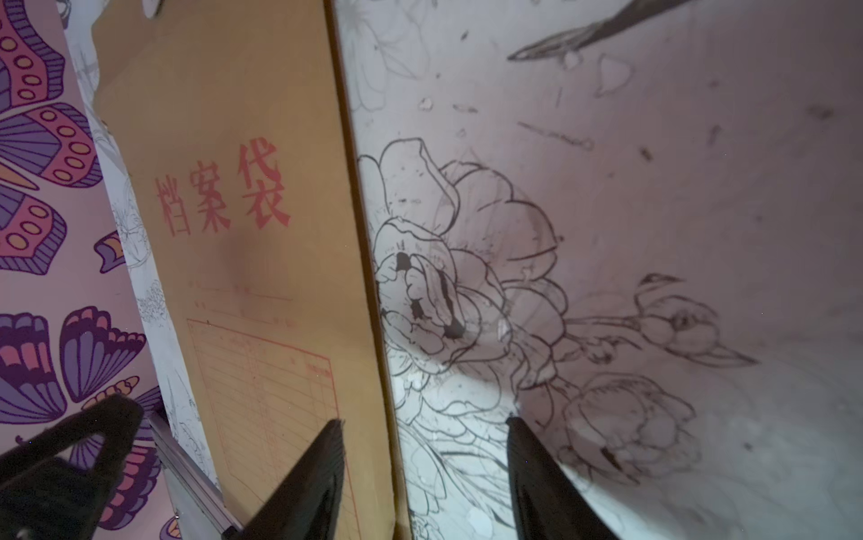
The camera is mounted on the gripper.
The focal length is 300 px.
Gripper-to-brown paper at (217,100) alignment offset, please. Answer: left 4in, then up 3in
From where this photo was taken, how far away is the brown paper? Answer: 6in
